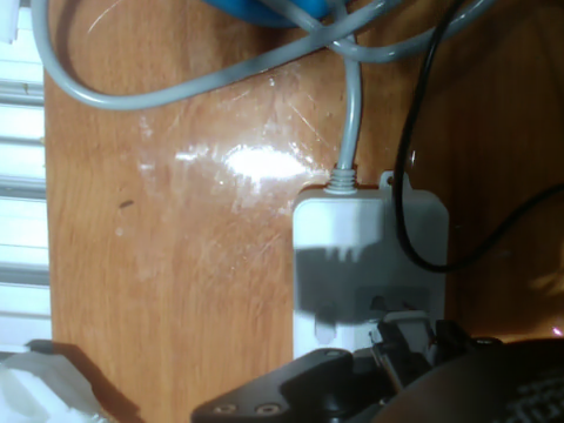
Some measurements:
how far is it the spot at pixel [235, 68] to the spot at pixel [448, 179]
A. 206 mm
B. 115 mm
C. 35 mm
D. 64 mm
B. 115 mm
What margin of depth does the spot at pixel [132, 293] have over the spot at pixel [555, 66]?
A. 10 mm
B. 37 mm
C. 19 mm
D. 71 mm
B. 37 mm
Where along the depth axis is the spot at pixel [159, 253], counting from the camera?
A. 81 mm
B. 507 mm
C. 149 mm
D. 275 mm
D. 275 mm
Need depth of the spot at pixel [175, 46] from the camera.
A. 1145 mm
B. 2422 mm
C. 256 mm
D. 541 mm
C. 256 mm
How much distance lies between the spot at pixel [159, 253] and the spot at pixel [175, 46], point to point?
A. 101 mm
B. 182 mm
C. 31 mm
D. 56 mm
A. 101 mm
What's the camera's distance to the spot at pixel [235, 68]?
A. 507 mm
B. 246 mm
B. 246 mm
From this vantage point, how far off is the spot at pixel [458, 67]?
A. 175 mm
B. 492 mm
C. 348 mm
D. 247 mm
D. 247 mm
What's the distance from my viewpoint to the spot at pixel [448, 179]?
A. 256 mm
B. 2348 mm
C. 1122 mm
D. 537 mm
A. 256 mm
